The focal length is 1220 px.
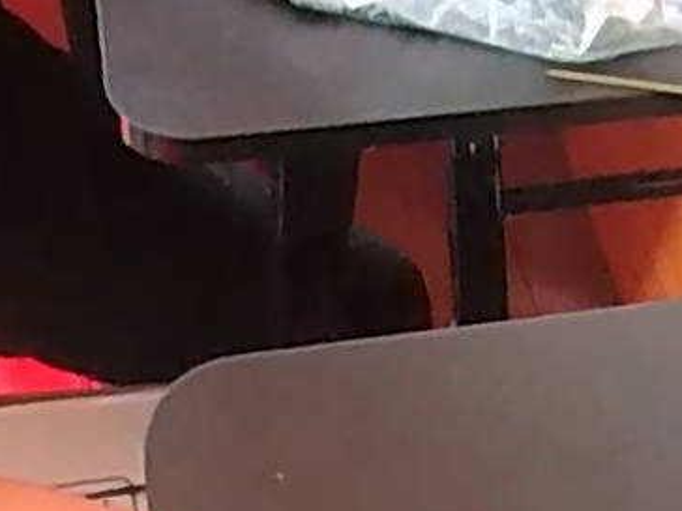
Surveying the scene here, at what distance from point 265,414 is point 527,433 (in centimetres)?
8.0

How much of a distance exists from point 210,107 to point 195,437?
0.13 metres

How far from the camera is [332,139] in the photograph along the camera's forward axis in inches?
17.92

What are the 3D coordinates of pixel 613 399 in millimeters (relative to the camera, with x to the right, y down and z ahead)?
(86, 45, 382)

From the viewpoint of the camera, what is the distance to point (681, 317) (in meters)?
0.41

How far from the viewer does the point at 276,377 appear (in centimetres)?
37.9

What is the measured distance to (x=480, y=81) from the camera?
45.8cm

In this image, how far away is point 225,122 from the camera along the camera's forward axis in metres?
0.44

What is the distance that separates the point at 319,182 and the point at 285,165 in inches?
0.70

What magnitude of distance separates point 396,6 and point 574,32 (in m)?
0.07

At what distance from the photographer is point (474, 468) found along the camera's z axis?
36.1 cm

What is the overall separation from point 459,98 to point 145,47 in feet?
0.40

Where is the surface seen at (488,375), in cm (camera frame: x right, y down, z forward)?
(4.6, 3.7, 37.9)

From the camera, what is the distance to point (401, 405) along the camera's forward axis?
37.1 cm

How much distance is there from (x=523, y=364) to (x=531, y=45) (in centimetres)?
13.8

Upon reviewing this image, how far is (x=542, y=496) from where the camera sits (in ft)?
1.17

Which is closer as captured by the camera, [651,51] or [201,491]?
[201,491]

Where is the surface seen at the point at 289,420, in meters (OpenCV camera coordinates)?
(-0.015, 0.050, 0.370)

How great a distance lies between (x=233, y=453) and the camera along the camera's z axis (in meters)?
0.36
